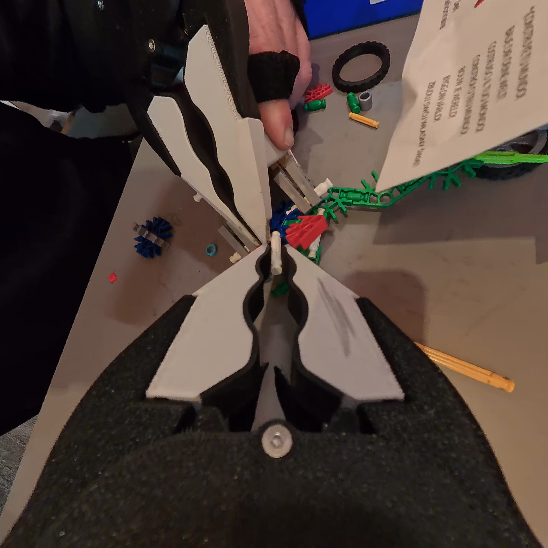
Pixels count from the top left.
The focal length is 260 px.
the surface at column 513, row 447 range from camera: 11.3 centimeters.
nearer of the surface at column 219, row 245 and the short white rod at column 276, row 253: The short white rod at column 276, row 253.
the black tyre at column 360, row 65 distance to camera: 21.0 centimeters.
more distant of the surface at column 65, row 221 / the surface at column 398, row 112: The surface at column 65, row 221.
camera range to the surface at column 123, row 375: 6.8 centimeters.
lens-to-surface at column 66, row 349 distance: 23.8 centimeters.
